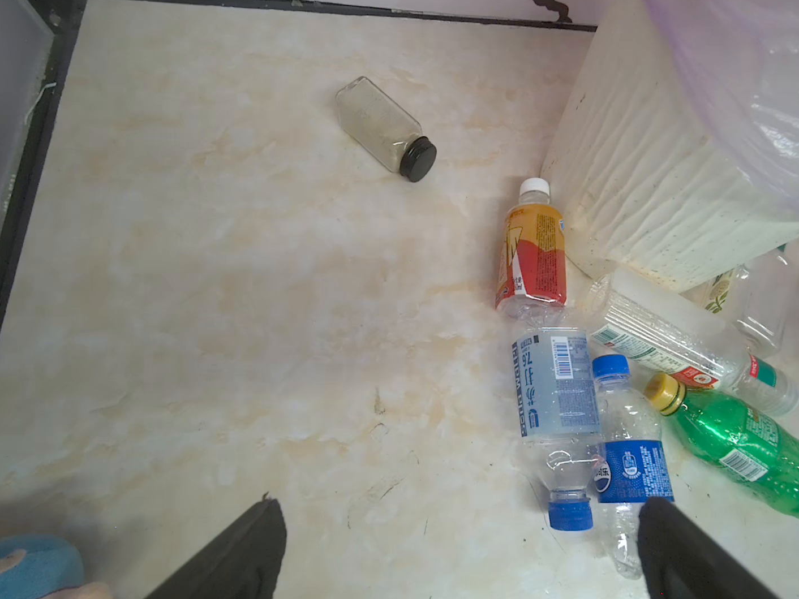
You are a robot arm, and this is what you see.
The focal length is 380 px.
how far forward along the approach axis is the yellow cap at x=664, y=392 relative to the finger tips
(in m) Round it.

around 0.19m

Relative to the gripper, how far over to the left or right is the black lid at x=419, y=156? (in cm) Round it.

4cm to the left

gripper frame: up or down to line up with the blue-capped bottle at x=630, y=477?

down

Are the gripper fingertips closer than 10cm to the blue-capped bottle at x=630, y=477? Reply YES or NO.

NO

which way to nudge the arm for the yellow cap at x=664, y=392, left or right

right

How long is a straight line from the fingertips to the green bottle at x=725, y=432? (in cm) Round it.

around 31cm

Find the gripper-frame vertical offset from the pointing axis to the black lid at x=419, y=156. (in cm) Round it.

5cm up

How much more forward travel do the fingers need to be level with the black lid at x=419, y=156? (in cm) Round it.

around 33cm

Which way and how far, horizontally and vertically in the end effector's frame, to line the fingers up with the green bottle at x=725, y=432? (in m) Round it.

0.22m to the right / 0.13m down

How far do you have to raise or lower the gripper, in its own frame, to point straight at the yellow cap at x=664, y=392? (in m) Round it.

0.11m down

